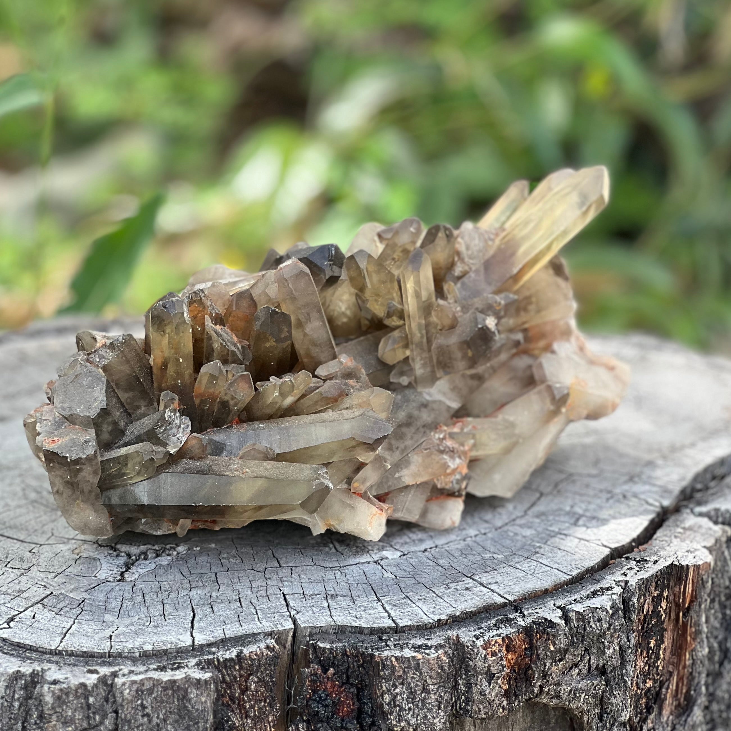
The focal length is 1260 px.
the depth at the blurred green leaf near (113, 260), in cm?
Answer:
I'd estimate 45.6 centimetres.
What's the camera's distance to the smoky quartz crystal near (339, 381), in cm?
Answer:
It's about 30.9 centimetres away.
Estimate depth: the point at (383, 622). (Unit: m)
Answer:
Maybe 0.286 metres.
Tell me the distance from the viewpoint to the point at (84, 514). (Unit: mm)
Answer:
Maybe 299 millimetres.
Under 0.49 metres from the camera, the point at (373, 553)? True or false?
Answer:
True
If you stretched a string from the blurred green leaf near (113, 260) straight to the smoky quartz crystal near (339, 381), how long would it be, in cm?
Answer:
About 17.5 centimetres apart.
